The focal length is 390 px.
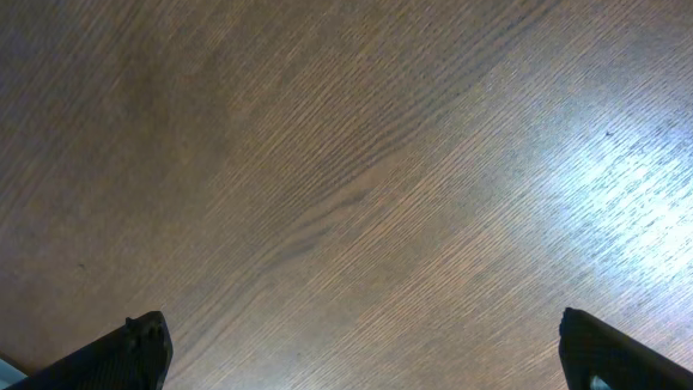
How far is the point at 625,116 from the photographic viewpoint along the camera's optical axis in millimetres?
233

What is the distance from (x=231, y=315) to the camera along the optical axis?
29.8 cm

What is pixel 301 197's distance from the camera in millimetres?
266

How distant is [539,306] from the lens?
0.274m

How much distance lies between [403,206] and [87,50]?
0.751 feet

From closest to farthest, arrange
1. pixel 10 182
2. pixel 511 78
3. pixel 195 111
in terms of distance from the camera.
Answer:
pixel 511 78
pixel 195 111
pixel 10 182

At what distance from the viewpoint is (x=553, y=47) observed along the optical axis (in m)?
0.226

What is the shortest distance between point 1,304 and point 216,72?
0.261m

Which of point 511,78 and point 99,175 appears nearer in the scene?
point 511,78

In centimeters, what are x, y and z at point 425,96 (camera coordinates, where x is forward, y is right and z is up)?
(24.0, 4.9, 6.2)

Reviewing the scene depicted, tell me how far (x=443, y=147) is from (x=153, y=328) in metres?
0.199

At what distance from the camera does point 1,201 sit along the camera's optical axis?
0.944 feet

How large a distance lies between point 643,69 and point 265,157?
23.9 cm

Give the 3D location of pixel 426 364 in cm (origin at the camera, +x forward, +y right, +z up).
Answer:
(29.6, 6.1, -12.9)

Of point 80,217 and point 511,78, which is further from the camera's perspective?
point 80,217

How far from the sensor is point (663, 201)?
9.65 inches

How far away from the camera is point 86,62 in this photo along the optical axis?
253mm

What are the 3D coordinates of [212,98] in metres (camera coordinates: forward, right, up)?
(0.253, -0.087, 0.063)

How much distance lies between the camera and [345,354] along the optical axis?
299mm

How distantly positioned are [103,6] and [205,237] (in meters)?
0.161

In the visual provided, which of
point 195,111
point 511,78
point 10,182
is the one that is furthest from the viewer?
point 10,182

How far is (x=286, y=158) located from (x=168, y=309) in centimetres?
15.5

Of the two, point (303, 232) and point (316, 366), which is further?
point (316, 366)
